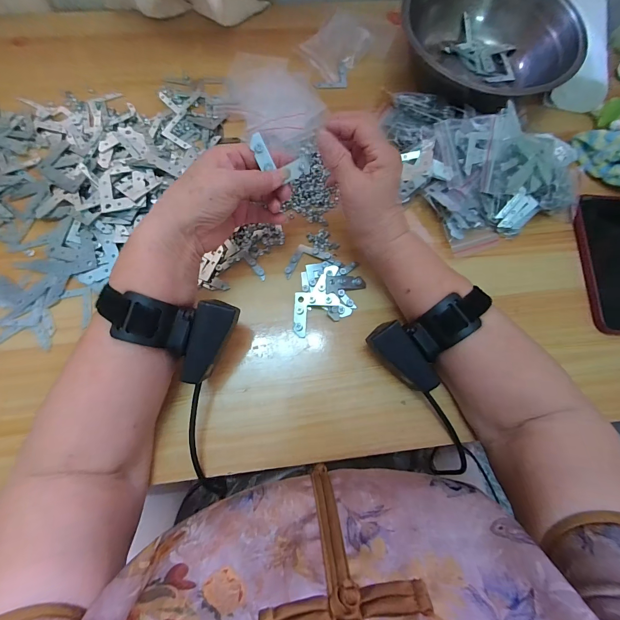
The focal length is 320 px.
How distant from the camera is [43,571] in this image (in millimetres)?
177

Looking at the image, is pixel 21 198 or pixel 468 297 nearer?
pixel 468 297

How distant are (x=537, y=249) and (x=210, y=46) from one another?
492mm

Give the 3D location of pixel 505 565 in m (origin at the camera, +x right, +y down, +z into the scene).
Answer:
(0.103, 0.135, 0.170)

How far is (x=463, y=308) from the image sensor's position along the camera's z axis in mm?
272

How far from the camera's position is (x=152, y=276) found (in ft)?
0.80

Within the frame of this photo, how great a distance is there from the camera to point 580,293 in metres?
0.36

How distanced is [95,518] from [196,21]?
1.923ft

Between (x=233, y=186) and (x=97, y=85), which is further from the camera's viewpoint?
(x=97, y=85)

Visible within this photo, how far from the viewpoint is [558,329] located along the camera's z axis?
346 millimetres

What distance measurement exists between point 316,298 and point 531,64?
42.3cm

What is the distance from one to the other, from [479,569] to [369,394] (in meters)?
0.16

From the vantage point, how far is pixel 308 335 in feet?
1.08

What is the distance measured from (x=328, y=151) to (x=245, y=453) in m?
0.28

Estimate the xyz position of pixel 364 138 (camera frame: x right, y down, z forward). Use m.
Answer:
(0.045, -0.144, 0.272)

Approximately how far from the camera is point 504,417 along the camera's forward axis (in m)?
0.27

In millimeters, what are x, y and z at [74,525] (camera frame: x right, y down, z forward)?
(-145, 133, 200)

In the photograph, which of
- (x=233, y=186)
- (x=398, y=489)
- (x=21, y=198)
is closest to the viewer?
(x=398, y=489)

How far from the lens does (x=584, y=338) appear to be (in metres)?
0.34

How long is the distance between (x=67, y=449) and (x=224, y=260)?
0.21 m

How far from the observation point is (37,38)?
1.393 ft

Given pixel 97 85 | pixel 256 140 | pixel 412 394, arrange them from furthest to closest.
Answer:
pixel 97 85 > pixel 412 394 > pixel 256 140

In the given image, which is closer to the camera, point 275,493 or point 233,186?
point 275,493
